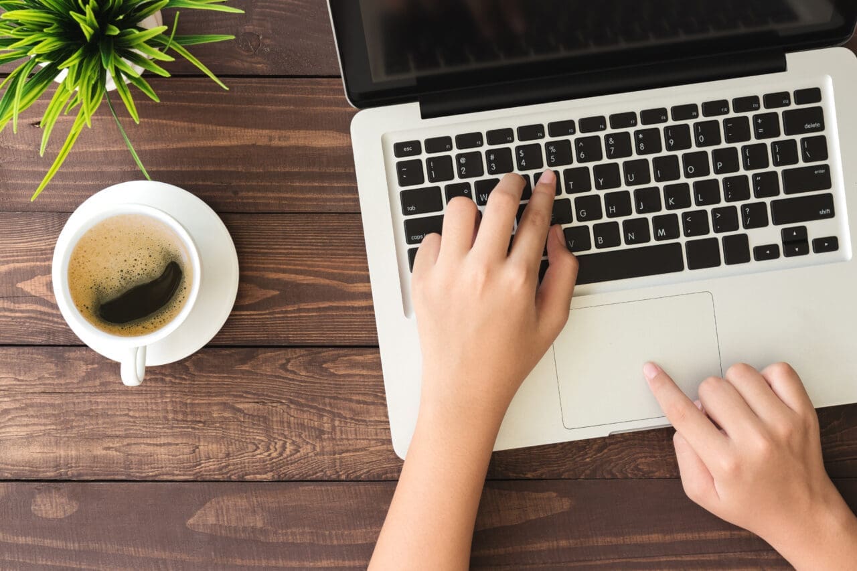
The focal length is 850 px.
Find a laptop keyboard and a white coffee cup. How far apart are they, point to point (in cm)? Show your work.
Laptop keyboard: at (646, 183), depth ~ 54.1 cm
White coffee cup: at (96, 333), depth ~ 52.3 cm
Difference across the image ~ 35.5 cm
Depth difference = 54.1 - 52.3 = 1.8 cm
Distance = sqrt(difference across the image**2 + depth difference**2) = sqrt(35.5**2 + 1.8**2) = 35.5 cm
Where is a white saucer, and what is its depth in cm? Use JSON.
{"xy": [210, 262], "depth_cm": 56.9}
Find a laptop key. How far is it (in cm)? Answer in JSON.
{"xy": [630, 263], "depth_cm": 54.2}
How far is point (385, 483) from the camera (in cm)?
59.8
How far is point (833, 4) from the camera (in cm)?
52.2
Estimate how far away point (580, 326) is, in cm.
54.7
